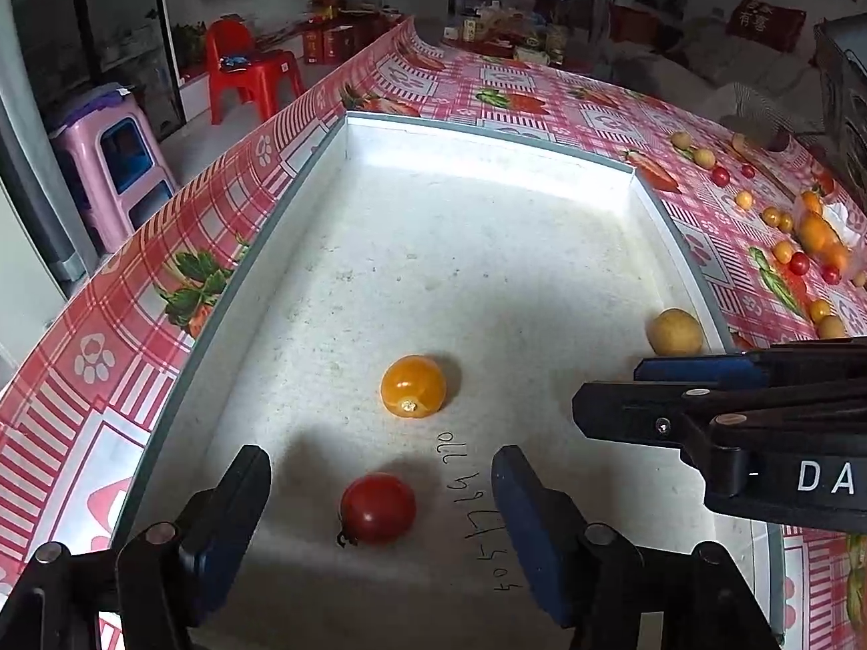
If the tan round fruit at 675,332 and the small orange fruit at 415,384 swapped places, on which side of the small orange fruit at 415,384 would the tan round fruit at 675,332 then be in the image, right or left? left
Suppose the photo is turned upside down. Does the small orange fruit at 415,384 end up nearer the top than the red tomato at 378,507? no
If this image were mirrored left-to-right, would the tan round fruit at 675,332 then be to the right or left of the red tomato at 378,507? left
